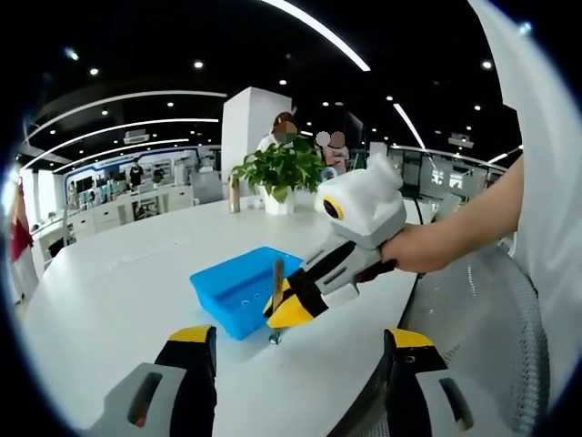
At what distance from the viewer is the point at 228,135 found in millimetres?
2827

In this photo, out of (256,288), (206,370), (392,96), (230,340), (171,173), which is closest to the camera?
(206,370)

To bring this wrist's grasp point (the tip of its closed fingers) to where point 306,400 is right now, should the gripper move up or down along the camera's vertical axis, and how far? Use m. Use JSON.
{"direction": "down", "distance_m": 0.110}

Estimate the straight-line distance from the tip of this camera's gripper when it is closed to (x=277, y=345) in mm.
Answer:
135

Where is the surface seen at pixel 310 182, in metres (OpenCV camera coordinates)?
(0.032, -0.217, 0.759)

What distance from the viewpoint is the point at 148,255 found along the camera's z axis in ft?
1.38

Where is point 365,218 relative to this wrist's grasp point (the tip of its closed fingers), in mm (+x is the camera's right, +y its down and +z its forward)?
(50, -73, 43)

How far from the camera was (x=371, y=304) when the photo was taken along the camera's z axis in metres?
0.29

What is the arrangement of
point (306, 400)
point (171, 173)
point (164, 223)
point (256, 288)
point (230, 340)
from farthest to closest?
point (171, 173)
point (164, 223)
point (256, 288)
point (230, 340)
point (306, 400)

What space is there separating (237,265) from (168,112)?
15.249ft

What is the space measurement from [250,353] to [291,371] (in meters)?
0.06

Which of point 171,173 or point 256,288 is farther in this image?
point 171,173

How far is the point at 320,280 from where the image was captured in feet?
0.60

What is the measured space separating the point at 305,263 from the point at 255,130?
9.801 feet

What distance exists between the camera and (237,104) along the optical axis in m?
2.51

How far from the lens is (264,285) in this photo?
0.34 metres

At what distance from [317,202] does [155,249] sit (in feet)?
2.20

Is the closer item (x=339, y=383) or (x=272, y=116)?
(x=339, y=383)

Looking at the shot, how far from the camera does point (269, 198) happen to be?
815 millimetres

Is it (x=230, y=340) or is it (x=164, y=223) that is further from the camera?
(x=164, y=223)

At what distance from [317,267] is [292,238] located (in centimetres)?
35.6

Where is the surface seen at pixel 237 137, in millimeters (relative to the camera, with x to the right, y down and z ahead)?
(-1047, -1583, 2682)

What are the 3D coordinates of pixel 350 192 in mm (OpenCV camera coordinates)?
(41, -37, 158)

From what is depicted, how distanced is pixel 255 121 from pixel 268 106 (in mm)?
368

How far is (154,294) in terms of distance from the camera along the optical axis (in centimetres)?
27.7

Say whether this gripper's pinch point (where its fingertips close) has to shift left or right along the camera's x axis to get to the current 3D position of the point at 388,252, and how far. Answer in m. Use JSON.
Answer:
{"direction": "right", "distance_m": 0.079}

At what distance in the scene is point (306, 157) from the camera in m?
0.71
